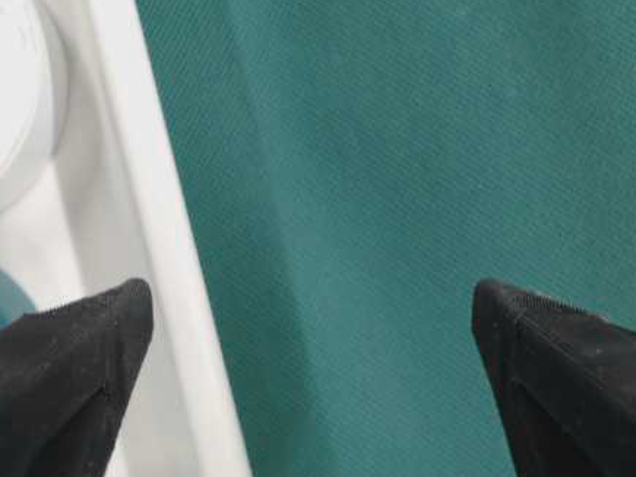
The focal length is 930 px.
- From where the camera sits, does the point at <489, 461> lie nearer than the point at <601, 427>?
a: No b: Yes
- a: No
- From the camera, how far is the point at <304, 85>?
a: 101.3 cm b: 23.5 cm c: 48.7 cm
- b: 23.5 cm
- The point at <392, 306> — depth?
a: 22.9 cm b: 223.2 cm c: 49.0 cm d: 104.5 cm
- a: 22.9 cm
- Please tell me the depth of the point at <623, 278> as seen from the camera.
a: 49.1 cm b: 10.2 cm c: 22.3 cm d: 107.8 cm
- c: 22.3 cm
